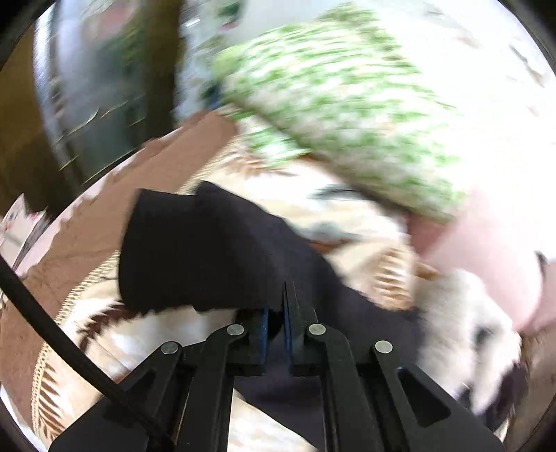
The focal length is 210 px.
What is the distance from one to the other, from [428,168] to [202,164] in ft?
1.191

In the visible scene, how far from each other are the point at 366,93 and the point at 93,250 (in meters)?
0.444

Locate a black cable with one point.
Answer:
(47, 326)

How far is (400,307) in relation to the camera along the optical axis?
29.8 cm

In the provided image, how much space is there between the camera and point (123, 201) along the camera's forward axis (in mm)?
258

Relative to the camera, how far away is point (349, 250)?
320 millimetres

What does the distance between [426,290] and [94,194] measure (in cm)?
57.8

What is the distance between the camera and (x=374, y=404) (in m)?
0.046

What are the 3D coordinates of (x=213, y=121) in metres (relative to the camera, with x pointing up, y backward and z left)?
(0.221, -0.371, 0.125)

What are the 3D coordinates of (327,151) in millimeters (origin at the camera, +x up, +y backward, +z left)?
(136, -338, -85)

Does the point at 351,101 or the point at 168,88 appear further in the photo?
the point at 168,88

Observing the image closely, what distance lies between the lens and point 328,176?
1.260 feet

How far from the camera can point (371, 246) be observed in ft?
1.100

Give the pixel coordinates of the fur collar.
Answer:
(462, 330)

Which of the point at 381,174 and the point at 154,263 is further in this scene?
the point at 381,174

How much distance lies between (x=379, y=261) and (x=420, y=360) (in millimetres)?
179

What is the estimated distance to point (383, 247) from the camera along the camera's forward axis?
0.344m

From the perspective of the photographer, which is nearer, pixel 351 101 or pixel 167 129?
pixel 351 101

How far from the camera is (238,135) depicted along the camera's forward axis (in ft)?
1.255
